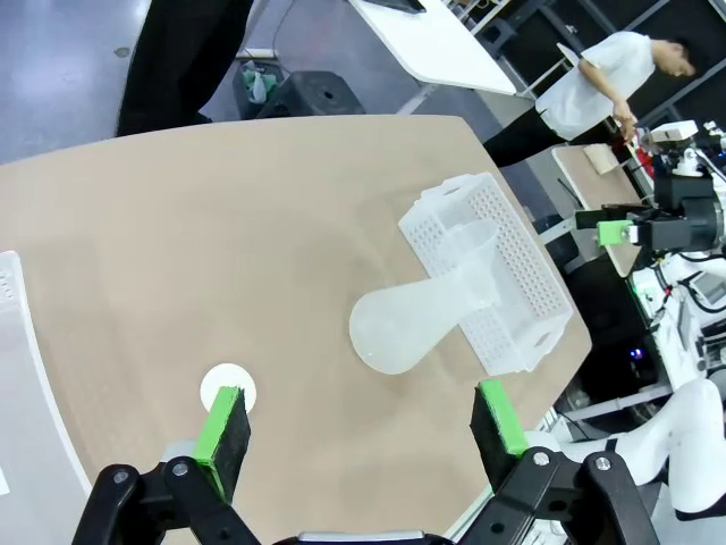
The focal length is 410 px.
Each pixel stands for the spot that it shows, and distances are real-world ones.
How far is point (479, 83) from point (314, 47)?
1486mm

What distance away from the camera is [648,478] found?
1.815 feet

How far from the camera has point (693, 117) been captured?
275.0 cm

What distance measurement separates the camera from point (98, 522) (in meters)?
0.075

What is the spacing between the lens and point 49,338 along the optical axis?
0.946ft

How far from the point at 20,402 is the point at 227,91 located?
1722 mm

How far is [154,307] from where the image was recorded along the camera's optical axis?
1.180 ft

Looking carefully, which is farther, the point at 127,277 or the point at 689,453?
the point at 689,453

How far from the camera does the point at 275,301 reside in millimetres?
436

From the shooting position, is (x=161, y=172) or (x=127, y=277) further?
(x=161, y=172)

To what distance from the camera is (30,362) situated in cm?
26.7

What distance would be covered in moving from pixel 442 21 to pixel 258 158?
1040 millimetres

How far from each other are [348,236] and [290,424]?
0.251 meters

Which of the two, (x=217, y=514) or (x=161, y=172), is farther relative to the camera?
(x=161, y=172)

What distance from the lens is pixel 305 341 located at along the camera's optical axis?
437 mm

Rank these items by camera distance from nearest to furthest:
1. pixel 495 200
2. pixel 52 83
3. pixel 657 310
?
1. pixel 495 200
2. pixel 52 83
3. pixel 657 310

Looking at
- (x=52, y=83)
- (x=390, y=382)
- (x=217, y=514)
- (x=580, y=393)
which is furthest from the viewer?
(x=580, y=393)

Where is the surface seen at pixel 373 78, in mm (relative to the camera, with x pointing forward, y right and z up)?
(2333, 74, 1240)

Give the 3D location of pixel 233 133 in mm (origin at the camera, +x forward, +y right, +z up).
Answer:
(493, -167, 190)

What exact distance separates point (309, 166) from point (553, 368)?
538 mm

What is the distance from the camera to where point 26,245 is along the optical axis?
0.300m

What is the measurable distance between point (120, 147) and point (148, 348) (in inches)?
9.21

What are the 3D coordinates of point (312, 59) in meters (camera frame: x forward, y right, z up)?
(2.090, -0.279, 1.247)
